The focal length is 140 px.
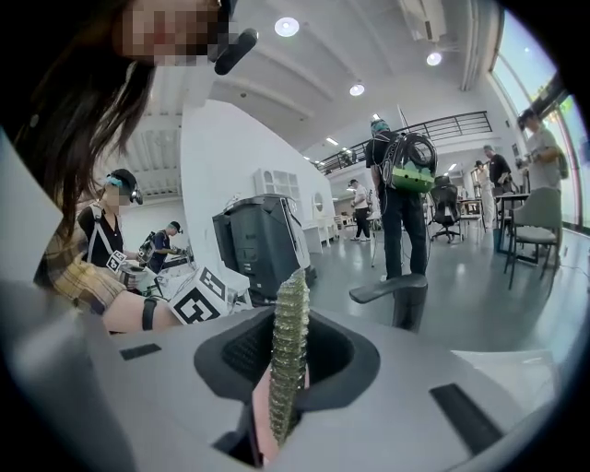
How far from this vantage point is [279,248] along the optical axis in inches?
48.37

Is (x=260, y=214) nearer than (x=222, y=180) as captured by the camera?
Yes

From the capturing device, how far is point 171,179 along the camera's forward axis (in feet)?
8.363

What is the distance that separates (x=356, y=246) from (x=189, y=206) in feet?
9.977

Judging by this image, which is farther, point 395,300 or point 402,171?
point 402,171

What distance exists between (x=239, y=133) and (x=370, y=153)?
2368mm

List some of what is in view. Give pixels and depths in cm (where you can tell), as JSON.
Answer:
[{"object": "green scrubber", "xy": [289, 355]}, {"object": "black faucet", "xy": [408, 302], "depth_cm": 12.6}]

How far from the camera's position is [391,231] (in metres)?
1.019

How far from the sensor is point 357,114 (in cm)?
421.3

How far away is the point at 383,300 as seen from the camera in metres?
1.016

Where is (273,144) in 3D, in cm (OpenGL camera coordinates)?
(-42.5, 212.3, -278.0)

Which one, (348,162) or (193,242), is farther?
(348,162)

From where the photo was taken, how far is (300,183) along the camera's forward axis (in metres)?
3.248

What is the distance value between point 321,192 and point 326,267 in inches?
100.76

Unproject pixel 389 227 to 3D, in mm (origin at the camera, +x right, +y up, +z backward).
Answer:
(811, 89, -1016)

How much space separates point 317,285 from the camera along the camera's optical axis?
153.8cm

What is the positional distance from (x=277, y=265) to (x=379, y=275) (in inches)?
46.51

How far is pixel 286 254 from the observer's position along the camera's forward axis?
1271 mm
